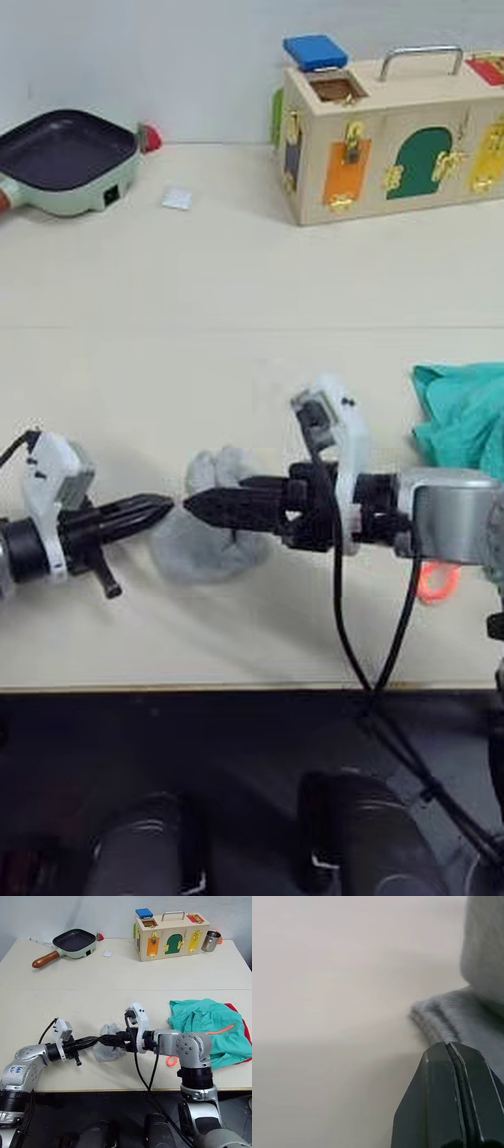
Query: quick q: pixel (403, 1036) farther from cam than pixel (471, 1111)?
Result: yes
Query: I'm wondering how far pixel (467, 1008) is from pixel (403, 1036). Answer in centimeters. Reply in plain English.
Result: A string stretched from pixel (403, 1036) to pixel (467, 1008) would measure 2.9 cm.
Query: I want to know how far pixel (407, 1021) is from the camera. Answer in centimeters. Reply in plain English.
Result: Pixel (407, 1021) has a depth from the camera of 12.3 cm.
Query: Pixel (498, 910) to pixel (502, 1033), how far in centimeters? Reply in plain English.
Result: The Euclidean distance from pixel (498, 910) to pixel (502, 1033) measures 5.1 cm.
